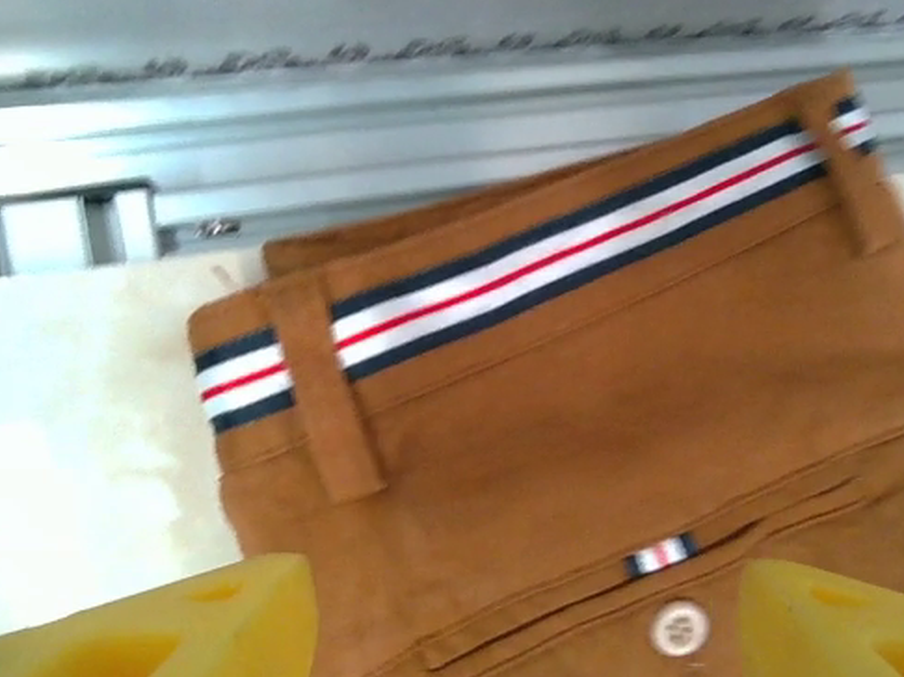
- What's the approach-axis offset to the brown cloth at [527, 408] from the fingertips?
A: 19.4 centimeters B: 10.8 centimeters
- B
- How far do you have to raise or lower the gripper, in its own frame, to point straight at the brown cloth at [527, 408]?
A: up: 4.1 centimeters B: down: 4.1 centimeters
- B
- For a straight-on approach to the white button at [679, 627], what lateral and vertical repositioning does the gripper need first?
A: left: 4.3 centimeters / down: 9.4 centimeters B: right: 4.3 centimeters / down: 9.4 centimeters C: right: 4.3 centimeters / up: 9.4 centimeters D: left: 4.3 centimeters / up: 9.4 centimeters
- B
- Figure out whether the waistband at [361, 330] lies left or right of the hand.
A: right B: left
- B
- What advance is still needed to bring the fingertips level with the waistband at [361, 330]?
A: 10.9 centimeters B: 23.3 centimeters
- A
